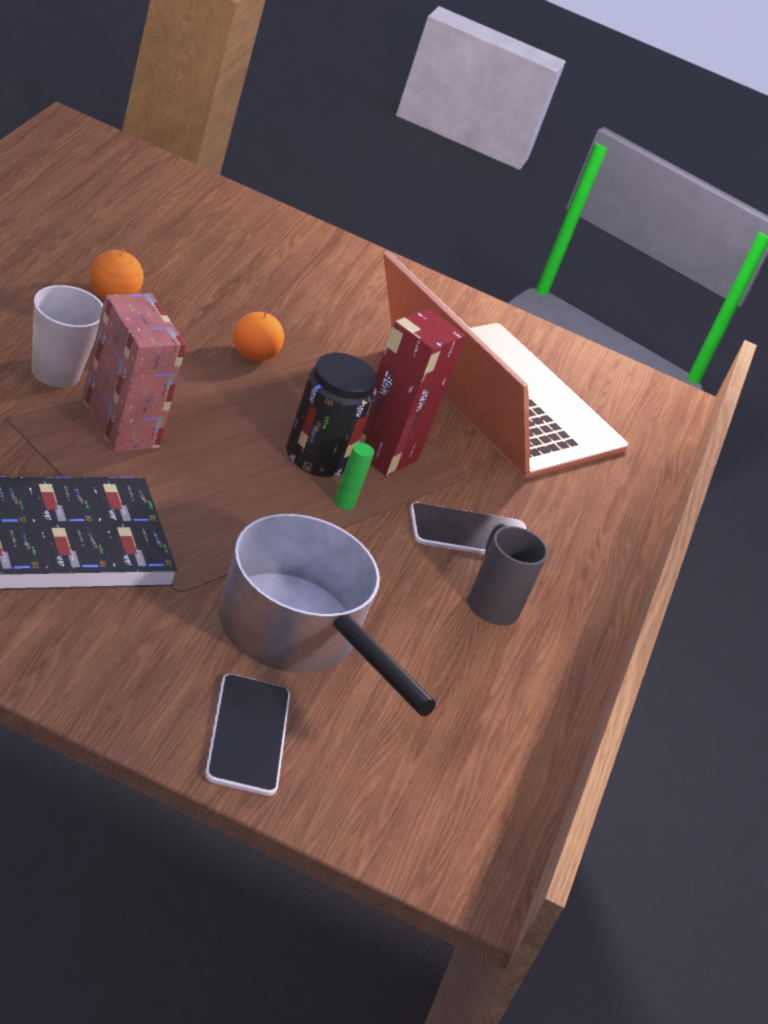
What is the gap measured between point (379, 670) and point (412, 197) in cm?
319.0

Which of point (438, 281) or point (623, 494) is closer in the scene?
point (623, 494)

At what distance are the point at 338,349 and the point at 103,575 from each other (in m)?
0.669

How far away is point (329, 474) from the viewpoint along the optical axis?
2230mm

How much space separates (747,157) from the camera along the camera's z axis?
226.98 inches

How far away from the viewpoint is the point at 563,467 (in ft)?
7.921

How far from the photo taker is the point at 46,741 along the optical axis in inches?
70.40

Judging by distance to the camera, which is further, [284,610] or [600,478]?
[600,478]

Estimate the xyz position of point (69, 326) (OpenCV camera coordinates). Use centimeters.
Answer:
(-39.5, -23.3, 214.8)

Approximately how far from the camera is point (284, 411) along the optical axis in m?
2.325

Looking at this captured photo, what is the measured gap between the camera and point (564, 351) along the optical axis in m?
2.666

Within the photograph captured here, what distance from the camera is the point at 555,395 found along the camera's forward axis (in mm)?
2537

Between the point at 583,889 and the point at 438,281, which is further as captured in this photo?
the point at 583,889

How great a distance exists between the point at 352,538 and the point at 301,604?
4.03 inches

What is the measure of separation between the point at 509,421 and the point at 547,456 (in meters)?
0.123

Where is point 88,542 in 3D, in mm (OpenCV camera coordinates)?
(-341, 35, 1973)

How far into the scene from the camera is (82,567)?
1.938 meters
